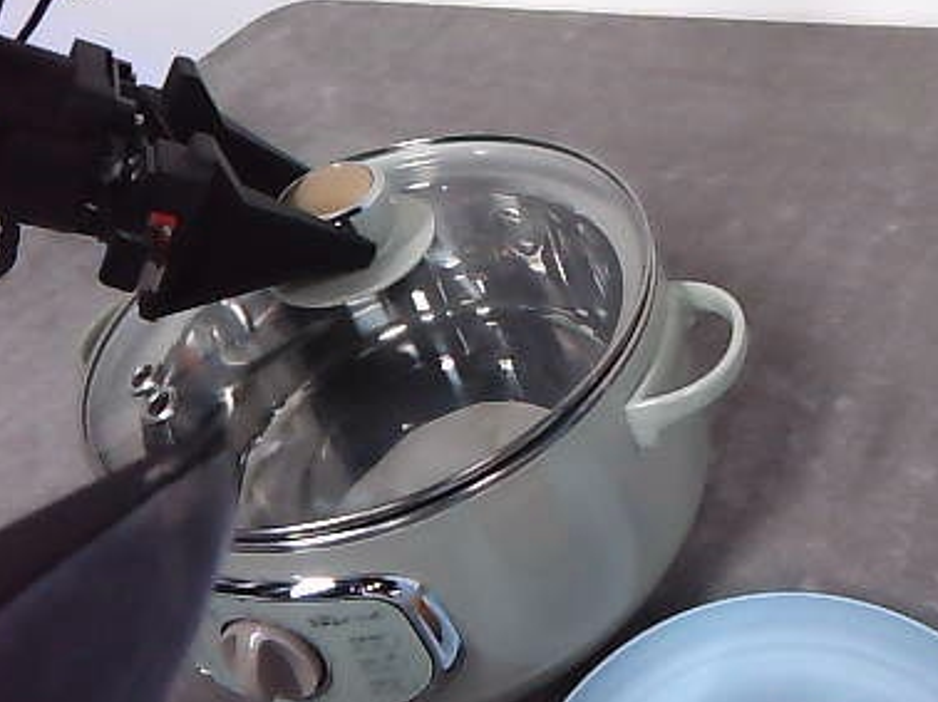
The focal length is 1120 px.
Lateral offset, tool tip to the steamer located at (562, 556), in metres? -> Left: 0.023 metres.
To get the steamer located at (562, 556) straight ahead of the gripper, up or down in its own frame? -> Down.
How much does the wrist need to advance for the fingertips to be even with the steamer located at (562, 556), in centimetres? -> Approximately 22.4 centimetres.
